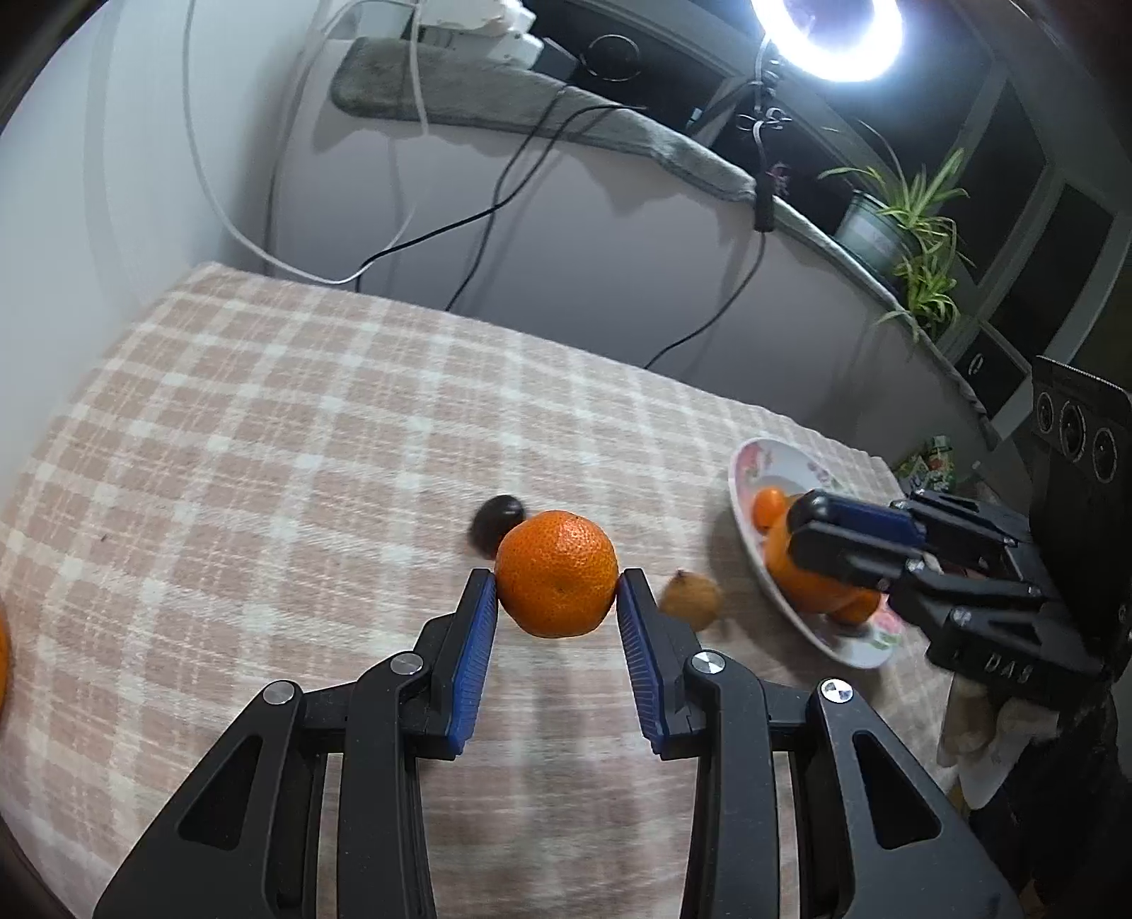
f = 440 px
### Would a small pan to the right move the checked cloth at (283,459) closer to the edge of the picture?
Yes

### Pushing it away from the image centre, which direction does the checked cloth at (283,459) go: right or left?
Left

